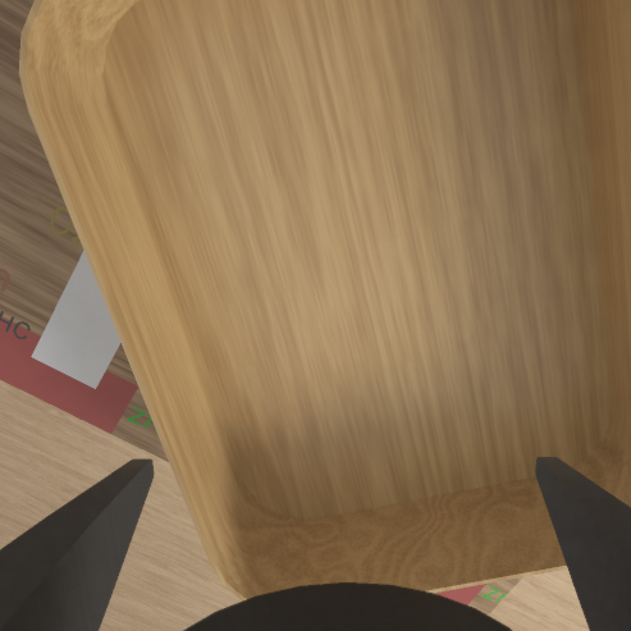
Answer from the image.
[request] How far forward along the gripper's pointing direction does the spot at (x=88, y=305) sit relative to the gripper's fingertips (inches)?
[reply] 6.6 in.
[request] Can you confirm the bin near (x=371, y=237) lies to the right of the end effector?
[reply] Yes.
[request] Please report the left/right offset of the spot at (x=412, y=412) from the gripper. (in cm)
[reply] 3.5 cm to the right.
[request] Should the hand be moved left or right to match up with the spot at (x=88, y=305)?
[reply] Left.
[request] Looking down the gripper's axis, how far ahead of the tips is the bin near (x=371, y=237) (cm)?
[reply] 16.0 cm.
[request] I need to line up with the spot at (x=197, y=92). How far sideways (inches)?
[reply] 2.6 in to the left.
